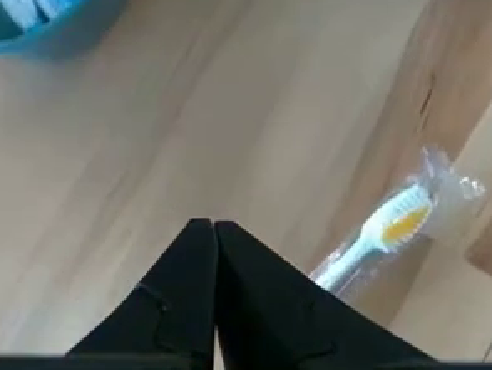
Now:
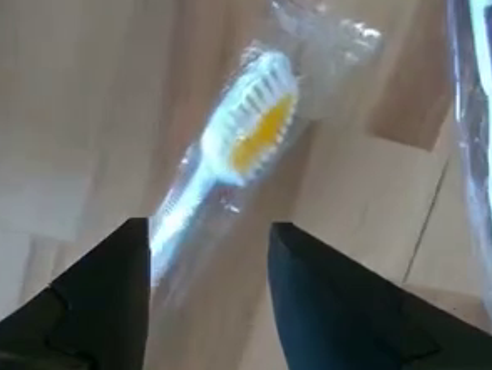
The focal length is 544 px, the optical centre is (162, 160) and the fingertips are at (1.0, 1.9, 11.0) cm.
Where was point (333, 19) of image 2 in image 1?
[457, 176]
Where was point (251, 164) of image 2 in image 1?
[394, 242]
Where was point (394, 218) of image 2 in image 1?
[474, 322]
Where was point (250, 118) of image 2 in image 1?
[401, 213]
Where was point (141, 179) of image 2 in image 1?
[317, 242]
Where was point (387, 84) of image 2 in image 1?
[482, 231]
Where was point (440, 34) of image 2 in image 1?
out of view
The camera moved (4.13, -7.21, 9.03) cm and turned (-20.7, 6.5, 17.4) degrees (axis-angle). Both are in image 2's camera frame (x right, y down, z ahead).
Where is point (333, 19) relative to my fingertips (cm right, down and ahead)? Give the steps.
In image 1: (457, 176)
Lens distortion: small
Without the rotation = (457, 176) rotated by (20.7, -6.5, -17.4) degrees = (364, -105)
Parallax in y = -105 − 19 = -124 px
Pixels from centre = -105 − 160 = -265 px
Depth = (focal length × move down − pixels from centre × move ahead) / parallax = (544 × (-7.21) − (-265) × 9.03) / (-124) = (-3922.24 − (-2392.95)) / (-124) = -1529.29 / (-124) = 12.3 cm
Right of the camera = (x − centre x) × depth / focal length = (333 − 162) × 12.3 / 544 = 3.9 cm
Down from the camera = (y − centre y) × depth / focal length = (19 − 160) × 12.3 / 544 = -3.2 cm
From the fingertips = (right, down, depth) − fingertips = (3.9, -3.2, 12.3) − (1.0, 1.9, 11.0) = (2.9, -5.1, 1.3) cm
Between the fingers? no
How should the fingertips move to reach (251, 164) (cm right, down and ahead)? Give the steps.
In image 1: (394, 242)
Lens distortion: small
Without the rotation = (394, 242) rotated by (20.7, -6.5, -17.4) degrees = (315, -18)
Parallax in y = -18 − 164 = -182 px
Pixels from centre = -18 − 160 = -178 px
Depth = (focal length × move down − pixels from centre × move ahead) / parallax = (544 × (-7.21) − (-178) × 9.03) / (-182) = (-3922.24 − (-1607.34)) / (-182) = -2314.9 / (-182) = 12.7 cm
Right of the camera = (x − centre x) × depth / focal length = (251 − 162) × 12.7 / 544 = 2.1 cm
Down from the camera = (y − centre y) × depth / focal length = (164 − 160) × 12.7 / 544 = 0.1 cm
From the fingertips = (right, down, depth) − fingertips = (2.1, 0.1, 12.7) − (1.0, 1.9, 11.0) = (1.1, -1.8, 1.7) cm
Between the fingers? no
